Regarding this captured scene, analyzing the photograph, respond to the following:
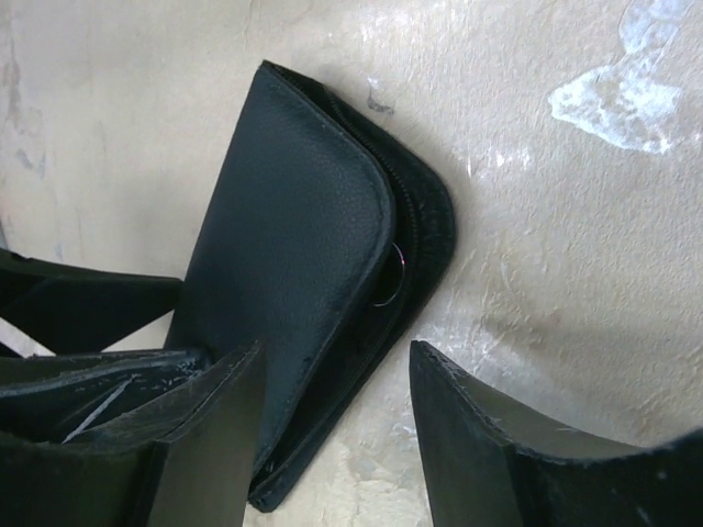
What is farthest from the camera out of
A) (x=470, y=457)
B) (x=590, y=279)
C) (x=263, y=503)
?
(x=263, y=503)

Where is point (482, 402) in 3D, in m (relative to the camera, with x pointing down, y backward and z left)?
(0.027, -0.091, -0.025)

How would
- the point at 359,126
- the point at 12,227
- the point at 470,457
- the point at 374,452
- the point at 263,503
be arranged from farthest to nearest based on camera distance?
the point at 12,227, the point at 263,503, the point at 374,452, the point at 359,126, the point at 470,457

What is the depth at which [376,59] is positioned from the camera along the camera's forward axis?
0.17 metres

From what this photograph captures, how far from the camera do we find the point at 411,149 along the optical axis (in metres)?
0.17

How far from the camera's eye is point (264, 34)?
0.670 feet

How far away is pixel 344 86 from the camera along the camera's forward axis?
18.2 centimetres

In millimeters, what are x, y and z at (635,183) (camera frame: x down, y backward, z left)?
(-21, -127, -75)

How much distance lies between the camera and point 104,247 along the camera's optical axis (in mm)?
337

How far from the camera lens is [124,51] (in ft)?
0.91

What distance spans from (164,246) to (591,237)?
0.766 feet

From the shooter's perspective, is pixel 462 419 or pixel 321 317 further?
pixel 321 317

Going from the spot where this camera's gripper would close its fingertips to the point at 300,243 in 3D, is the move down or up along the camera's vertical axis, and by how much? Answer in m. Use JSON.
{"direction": "up", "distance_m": 0.036}

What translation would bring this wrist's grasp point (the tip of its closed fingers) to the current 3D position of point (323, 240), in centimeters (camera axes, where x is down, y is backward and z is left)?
(-3.6, -1.9, 0.5)

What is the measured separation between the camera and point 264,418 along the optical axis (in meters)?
0.20

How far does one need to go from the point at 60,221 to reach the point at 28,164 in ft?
0.25

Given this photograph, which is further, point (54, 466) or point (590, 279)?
point (590, 279)

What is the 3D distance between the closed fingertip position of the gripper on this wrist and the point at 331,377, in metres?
0.05

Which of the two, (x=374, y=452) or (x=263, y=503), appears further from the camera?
(x=263, y=503)

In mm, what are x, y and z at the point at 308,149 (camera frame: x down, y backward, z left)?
(-39, -166, 15)

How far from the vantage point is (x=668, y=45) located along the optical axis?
0.12m

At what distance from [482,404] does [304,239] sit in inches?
3.90

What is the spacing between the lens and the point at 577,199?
137 millimetres

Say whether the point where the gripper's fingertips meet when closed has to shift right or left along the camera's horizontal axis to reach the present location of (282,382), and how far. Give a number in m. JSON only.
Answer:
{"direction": "left", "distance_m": 0.023}

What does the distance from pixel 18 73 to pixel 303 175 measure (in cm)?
36.5

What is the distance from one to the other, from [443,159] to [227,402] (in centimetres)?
10.7

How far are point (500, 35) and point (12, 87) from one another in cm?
43.3
